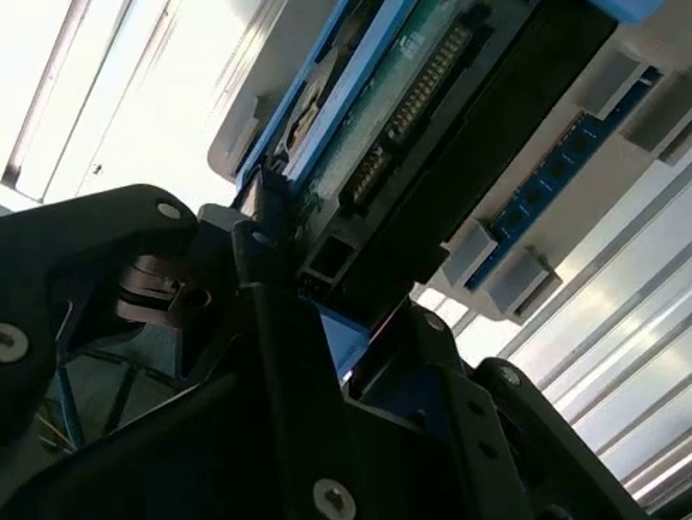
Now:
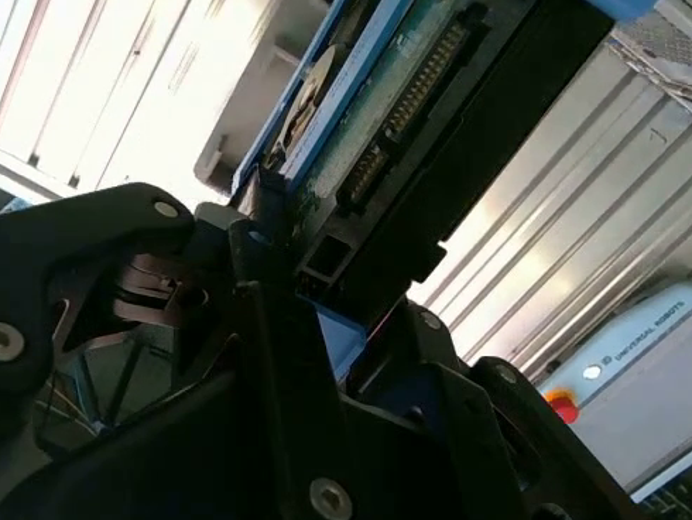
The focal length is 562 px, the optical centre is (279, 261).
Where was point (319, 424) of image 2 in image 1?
on the gripper
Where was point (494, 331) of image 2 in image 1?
[660, 402]
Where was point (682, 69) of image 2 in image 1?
out of view
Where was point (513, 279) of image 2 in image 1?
out of view
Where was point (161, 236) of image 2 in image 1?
on the gripper
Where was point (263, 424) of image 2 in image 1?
on the gripper
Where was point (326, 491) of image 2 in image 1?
on the gripper
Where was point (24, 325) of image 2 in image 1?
on the gripper
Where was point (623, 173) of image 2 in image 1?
out of view
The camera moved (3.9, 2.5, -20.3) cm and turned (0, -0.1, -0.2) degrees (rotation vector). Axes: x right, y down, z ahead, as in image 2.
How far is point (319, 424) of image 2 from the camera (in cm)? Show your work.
Match in image 1: it moves with the camera, so can't triangulate
Estimated depth ≈ 7.8 cm
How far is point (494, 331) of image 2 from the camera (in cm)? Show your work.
Match in image 1: (660, 402)
Lens distortion: small
Corrected for the turn = (660, 402) rotated by (0, 0.1, 0.2) degrees = (661, 403)
Shift in x = 661 − 494 = 167 px
Pixels from centre = 661 − 279 = 382 px
Depth = (focal length × move right − pixels from centre × move ahead) ÷ shift = (562 × 3.9 − 382 × (-20.3)) ÷ 167 = (2191.8 − (-7754.6)) ÷ 167 = 9946.4 ÷ 167 = 59.6 cm
